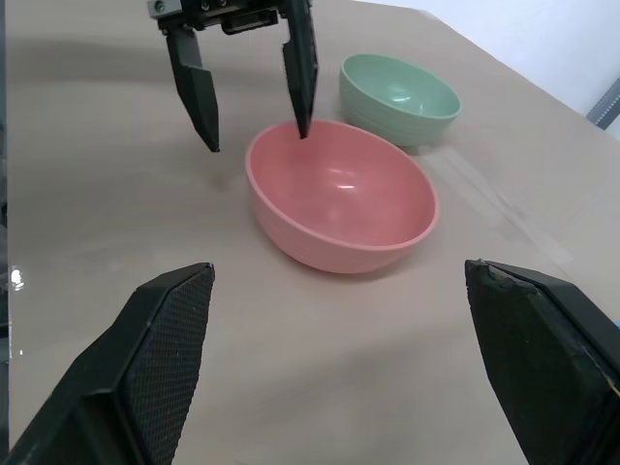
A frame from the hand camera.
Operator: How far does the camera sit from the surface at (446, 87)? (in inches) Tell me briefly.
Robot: The surface at (446, 87) appears at a camera distance of 16.5 inches.
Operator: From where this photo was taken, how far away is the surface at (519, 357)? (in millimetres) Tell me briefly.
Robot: The surface at (519, 357) appears at a camera distance of 74 millimetres.
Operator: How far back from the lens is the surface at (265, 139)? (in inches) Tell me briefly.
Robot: In camera coordinates, the surface at (265, 139) has a depth of 10.5 inches.
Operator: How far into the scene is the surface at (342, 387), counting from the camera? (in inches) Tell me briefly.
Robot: Measured from the camera, the surface at (342, 387) is 8.3 inches away.
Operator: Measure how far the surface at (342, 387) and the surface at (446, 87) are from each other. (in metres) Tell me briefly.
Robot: Taking depth into account, the surface at (342, 387) and the surface at (446, 87) are 0.350 metres apart.
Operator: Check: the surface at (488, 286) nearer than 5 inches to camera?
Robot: yes
